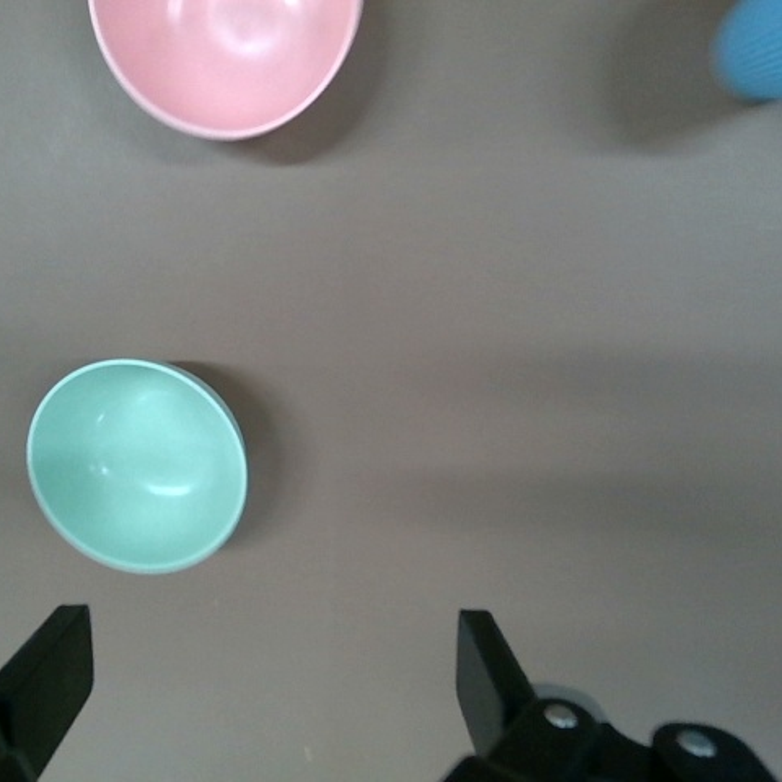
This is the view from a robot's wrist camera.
Is the pink bowl seen at [225, 57] neither left of the centre nor in the exact middle of the photo?
=> no
For someone being photographed and looking back at this camera, is the green bowl seen at [136, 466] on their right or left?
=> right
If the image were rotated by two quarter turns, would the green bowl seen at [136, 466] sit on the left or right?
=> right
Which half, top or bottom, does the pink bowl seen at [225, 57] occupy after the frame is given a three-quarter turn clockwise?
=> bottom
